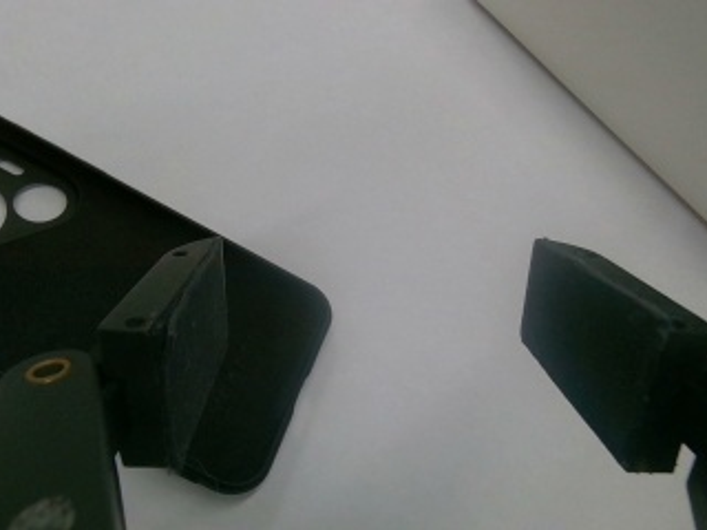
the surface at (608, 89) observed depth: 31.5 cm
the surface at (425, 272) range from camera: 22.0 cm
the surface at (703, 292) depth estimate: 28.6 cm
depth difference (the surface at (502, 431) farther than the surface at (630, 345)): 11.7 cm
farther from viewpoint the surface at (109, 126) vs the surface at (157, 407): the surface at (109, 126)
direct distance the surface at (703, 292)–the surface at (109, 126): 32.6 cm
